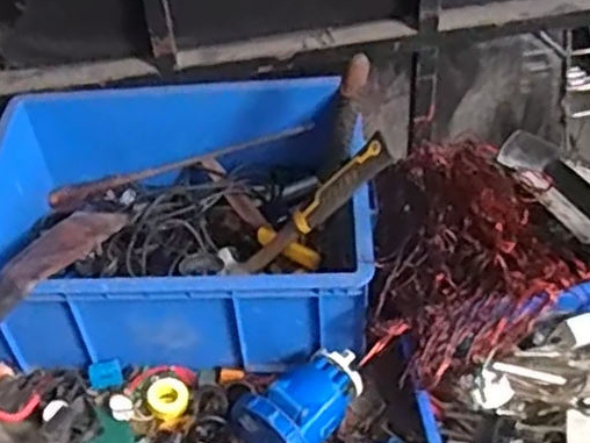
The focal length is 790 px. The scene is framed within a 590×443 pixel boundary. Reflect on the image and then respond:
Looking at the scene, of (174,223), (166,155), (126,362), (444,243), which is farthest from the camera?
(166,155)

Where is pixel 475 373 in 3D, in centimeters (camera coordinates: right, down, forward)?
(18.8, 15.9, 84.5)

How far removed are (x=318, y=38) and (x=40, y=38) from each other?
39.6 cm

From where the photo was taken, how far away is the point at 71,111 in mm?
1111

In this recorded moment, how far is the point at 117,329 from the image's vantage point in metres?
0.914

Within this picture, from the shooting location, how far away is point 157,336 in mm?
942

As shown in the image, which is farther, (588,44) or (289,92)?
(588,44)

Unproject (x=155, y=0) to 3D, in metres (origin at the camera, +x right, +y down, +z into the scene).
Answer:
(-0.185, -0.290, 1.031)

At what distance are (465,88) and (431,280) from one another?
28.58 inches

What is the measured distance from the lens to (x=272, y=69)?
1.129 m

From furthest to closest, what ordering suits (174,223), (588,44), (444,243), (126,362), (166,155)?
(588,44) > (166,155) > (174,223) > (126,362) > (444,243)

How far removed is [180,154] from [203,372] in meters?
0.348

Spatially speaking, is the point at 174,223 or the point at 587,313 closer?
the point at 587,313

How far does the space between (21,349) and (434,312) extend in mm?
474

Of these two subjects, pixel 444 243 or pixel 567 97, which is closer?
pixel 444 243

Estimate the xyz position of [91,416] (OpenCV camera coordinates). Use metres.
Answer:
(-0.231, 0.221, 0.882)

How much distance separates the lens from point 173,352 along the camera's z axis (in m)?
0.944

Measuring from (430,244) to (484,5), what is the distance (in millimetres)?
467

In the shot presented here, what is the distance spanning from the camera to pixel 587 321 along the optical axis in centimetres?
87.5

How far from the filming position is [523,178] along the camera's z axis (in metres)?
0.904

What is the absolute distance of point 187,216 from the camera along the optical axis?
1039 mm

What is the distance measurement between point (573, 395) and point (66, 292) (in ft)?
1.772

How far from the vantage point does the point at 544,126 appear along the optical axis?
5.029 feet
